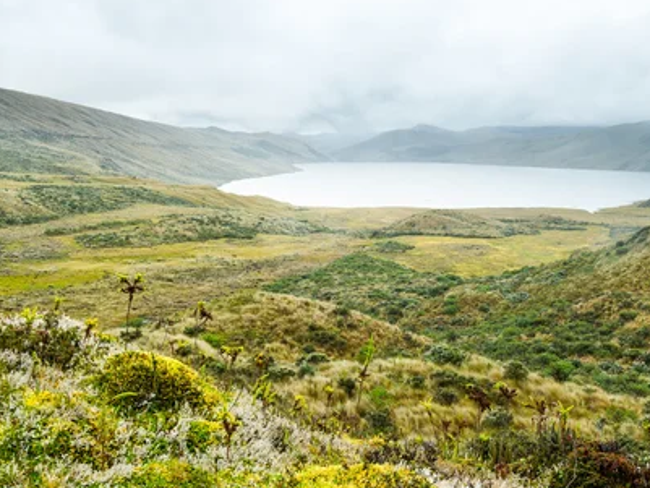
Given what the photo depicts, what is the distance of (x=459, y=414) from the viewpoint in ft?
35.9

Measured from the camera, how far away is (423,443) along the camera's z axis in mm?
6689

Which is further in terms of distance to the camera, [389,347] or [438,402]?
[389,347]

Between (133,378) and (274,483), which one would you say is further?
(133,378)

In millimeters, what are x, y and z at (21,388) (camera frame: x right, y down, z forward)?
(-3035, 1476, 4844)

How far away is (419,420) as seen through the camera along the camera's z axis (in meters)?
9.74

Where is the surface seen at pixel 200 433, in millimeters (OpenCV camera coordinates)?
(-1257, 1943, 4685)

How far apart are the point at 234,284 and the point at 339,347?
123 feet

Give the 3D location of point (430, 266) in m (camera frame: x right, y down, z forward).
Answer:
(16.51, 3.70, 70.19)

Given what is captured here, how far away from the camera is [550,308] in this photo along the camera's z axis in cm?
3475

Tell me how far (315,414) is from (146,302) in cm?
3879

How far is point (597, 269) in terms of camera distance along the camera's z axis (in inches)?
1714

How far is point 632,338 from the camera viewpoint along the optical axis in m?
24.8

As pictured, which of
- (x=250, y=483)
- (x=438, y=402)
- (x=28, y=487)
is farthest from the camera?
(x=438, y=402)

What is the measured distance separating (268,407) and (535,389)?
10.9 metres

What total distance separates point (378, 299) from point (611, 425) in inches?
1399

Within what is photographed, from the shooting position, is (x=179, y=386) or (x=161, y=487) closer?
(x=161, y=487)

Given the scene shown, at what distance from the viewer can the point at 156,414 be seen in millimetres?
4934

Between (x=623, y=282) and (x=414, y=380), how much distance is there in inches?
1247

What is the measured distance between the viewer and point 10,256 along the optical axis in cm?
6541

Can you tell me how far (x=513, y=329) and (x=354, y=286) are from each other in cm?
2553

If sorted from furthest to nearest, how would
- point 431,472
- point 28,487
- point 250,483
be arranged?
point 431,472 → point 250,483 → point 28,487

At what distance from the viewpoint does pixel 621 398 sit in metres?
14.3
